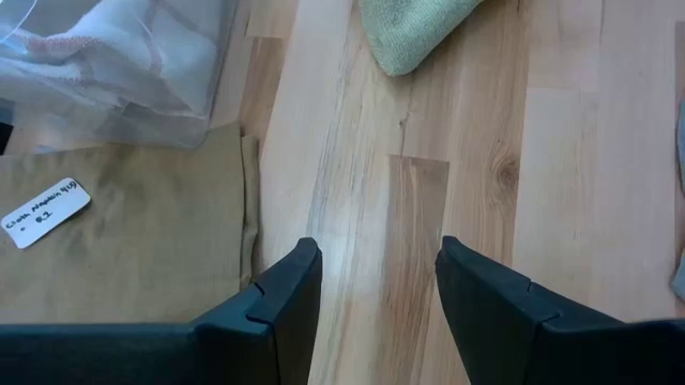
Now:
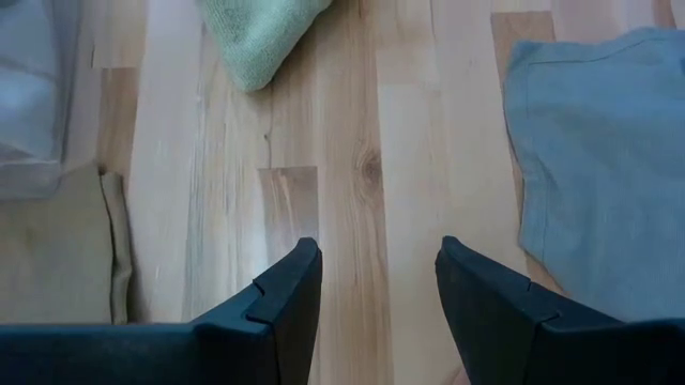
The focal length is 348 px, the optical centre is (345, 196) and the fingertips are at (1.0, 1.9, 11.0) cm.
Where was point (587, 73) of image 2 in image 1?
out of view
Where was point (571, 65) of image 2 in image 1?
out of view
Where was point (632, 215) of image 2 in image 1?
out of view
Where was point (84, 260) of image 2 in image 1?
[219, 212]
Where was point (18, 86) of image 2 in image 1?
[191, 44]
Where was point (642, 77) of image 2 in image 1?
out of view
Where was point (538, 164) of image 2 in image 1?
out of view
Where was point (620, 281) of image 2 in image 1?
out of view
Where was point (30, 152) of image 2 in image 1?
[190, 106]
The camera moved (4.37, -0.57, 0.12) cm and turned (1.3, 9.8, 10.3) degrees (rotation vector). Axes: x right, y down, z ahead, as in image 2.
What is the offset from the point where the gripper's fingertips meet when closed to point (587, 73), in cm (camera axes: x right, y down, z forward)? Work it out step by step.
Same point in image 1: out of view, so can't triangulate
Estimated depth: about 22.6 cm
Right of the camera: about 15.9 cm
Down from the camera: about -8.1 cm
From the fingertips = (right, down, depth) - fingertips = (15.9, -8.1, 22.6) - (1.0, 1.9, 11.0) = (14.9, -10.0, 11.6) cm
Between the fingers? no
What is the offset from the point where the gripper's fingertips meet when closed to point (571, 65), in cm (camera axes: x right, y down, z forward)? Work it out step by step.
Same point in image 1: out of view, so can't triangulate
Estimated depth: about 23.3 cm
Right of the camera: about 15.3 cm
Down from the camera: about -8.9 cm
From the fingertips = (right, down, depth) - fingertips = (15.3, -8.9, 23.3) - (1.0, 1.9, 11.0) = (14.3, -10.8, 12.3) cm
Between the fingers? no
